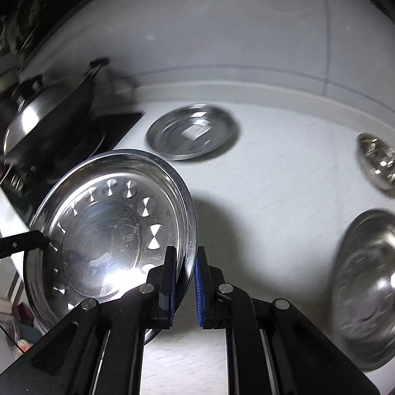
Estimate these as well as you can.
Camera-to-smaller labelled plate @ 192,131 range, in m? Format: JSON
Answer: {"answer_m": 0.347}
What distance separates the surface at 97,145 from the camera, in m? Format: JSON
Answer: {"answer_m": 0.381}
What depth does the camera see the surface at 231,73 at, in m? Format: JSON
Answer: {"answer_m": 0.351}
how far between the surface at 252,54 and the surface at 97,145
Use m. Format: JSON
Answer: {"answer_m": 0.406}
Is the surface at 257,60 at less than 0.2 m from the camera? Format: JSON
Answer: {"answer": false}
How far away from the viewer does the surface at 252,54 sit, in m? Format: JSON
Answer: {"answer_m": 0.293}
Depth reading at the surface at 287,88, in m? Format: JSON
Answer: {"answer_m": 0.320}
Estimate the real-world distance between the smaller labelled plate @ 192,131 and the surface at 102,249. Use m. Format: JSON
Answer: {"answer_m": 0.275}
